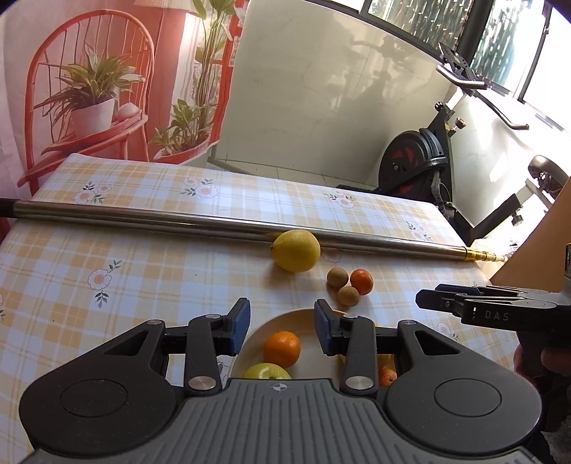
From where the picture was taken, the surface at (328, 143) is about 147.4 cm away.
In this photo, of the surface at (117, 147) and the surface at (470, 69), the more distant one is the surface at (470, 69).
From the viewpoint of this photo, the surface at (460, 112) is 111.1 cm away.
